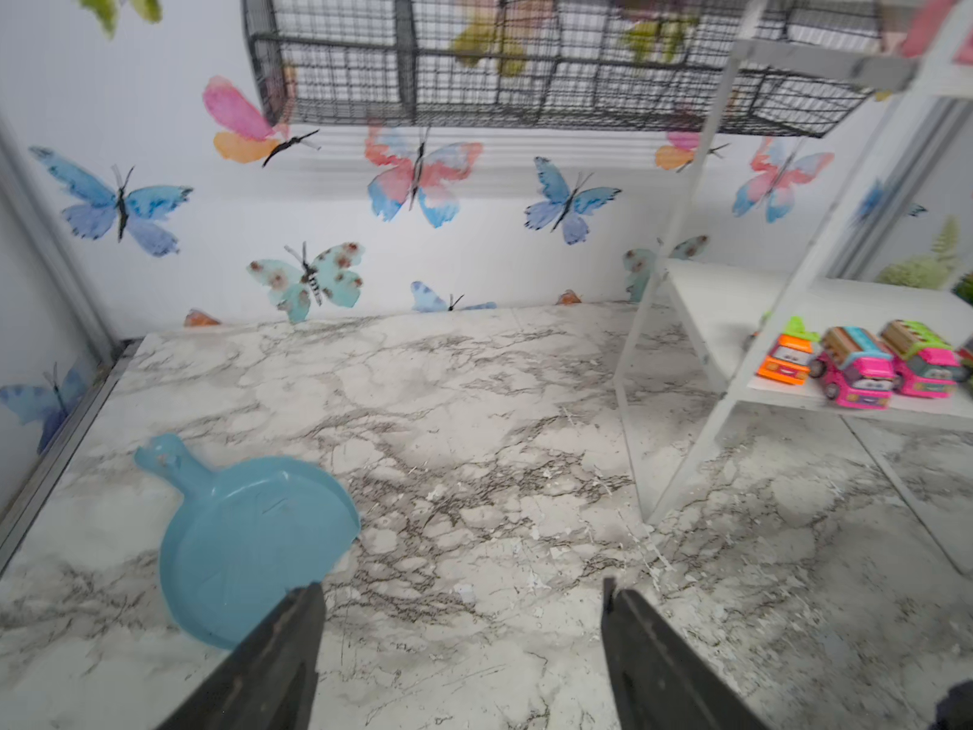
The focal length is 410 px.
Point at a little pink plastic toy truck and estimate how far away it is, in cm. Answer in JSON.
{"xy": [854, 363], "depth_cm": 26.3}
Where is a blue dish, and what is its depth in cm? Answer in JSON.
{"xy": [266, 523], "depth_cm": 35.4}
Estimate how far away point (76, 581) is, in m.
0.315
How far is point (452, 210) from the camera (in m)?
0.544
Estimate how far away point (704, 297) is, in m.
0.364
